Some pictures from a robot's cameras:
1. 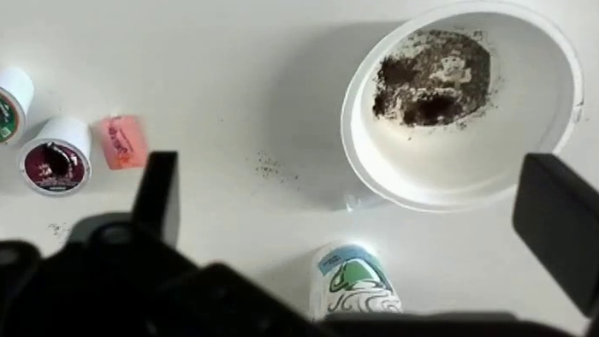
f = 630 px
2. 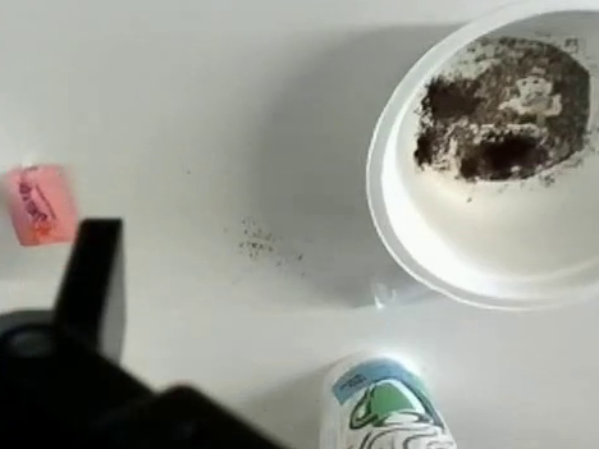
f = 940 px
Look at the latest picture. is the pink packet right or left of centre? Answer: left
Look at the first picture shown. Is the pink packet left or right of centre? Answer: left
